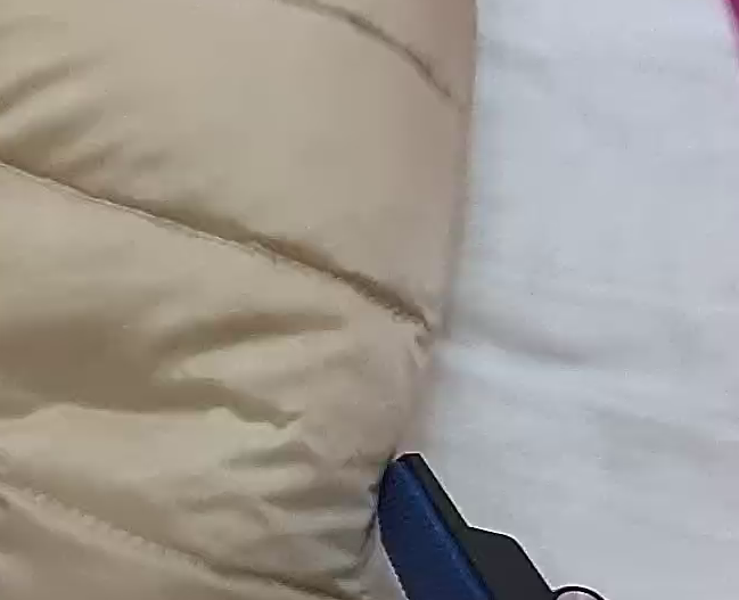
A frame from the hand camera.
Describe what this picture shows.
A tan, puffy quilted item that looks like a jacket lies on a white cloth surface, with part of a blue and black gripper at its edge.
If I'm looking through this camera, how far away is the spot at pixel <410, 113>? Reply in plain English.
123mm, roughly.
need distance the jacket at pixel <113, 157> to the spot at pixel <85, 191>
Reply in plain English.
Roughly 7mm.
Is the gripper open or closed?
It isn't possible to tell, because only part of the gripper is in view.
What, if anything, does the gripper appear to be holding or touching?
The edge of the tan quilted fabric
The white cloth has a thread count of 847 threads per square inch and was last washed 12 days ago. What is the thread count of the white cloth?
The white cloth has a thread count of 847 threads per square inch.
